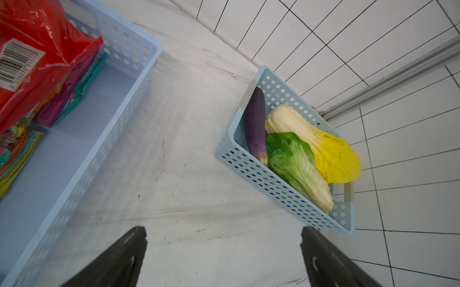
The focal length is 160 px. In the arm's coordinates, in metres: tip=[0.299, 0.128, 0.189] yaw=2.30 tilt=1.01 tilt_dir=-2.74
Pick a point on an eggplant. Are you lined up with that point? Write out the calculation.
Eggplant: at (254, 112)
Going straight down, the gripper lands at: (169, 232)
Offset right in the image ≈ 0.128 m
Offset up in the image ≈ 0.206 m
Image right, in the arm's axes = (cos(yaw), sin(yaw)) = (cos(2.30), sin(2.30)) = (-0.666, 0.746)
Image up, in the arm's axes = (-sin(yaw), cos(yaw)) = (-0.746, -0.666)
Move = offset right × image right + offset up × image up = 0.128 × (-0.666, 0.746) + 0.206 × (-0.746, -0.666) = (-0.239, -0.042) m
New position = tip + move = (0.299, 0.128) + (-0.239, -0.042) = (0.060, 0.086) m
Distance to move = √((-0.239)² + (-0.042)²) = 0.243 m
Lined up (within 0.02 m)? 0.243 ≥ 0.02, so no
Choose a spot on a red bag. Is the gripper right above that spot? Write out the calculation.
Red bag: at (43, 46)
Going straight down, the gripper lands at: (169, 232)
Offset right in the image ≈ -0.160 m
Offset up in the image ≈ 0.148 m
Image right, in the arm's axes = (cos(yaw), sin(yaw)) = (cos(2.30), sin(2.30)) = (-0.666, 0.746)
Image up, in the arm's axes = (-sin(yaw), cos(yaw)) = (-0.746, -0.666)
Move = offset right × image right + offset up × image up = -0.160 × (-0.666, 0.746) + 0.148 × (-0.746, -0.666) = (-0.004, -0.218) m
New position = tip + move = (0.299, 0.128) + (-0.004, -0.218) = (0.295, -0.090) m
Distance to move = √((-0.004)² + (-0.218)²) = 0.218 m
Lined up (within 0.02 m)? 0.218 ≥ 0.02, so no
